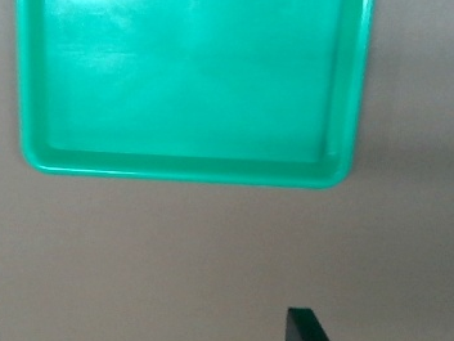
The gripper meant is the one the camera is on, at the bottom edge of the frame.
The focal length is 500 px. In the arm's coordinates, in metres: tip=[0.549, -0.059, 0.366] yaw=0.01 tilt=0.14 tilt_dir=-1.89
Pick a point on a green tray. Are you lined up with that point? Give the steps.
Green tray: at (32, 50)
Where the gripper would land: (177, 128)
Offset right in the picture ≈ -0.144 m
Offset up in the picture ≈ 0.084 m
Picture right, in the arm's axes = (cos(yaw), sin(yaw)) = (cos(0.01), sin(0.01)) = (1.000, 0.010)
Picture up, in the arm's axes = (-sin(yaw), cos(yaw)) = (-0.010, 1.000)
Move = offset right × picture right + offset up × picture up = -0.144 × (1.000, 0.010) + 0.084 × (-0.010, 1.000) = (-0.145, 0.083) m
New position = tip + move = (0.549, -0.059) + (-0.145, 0.083) = (0.404, 0.024) m
Length of the move = √((-0.145)² + 0.083²) = 0.167 m
Lined up (within 0.02 m)? 0.167 ≥ 0.02, so no
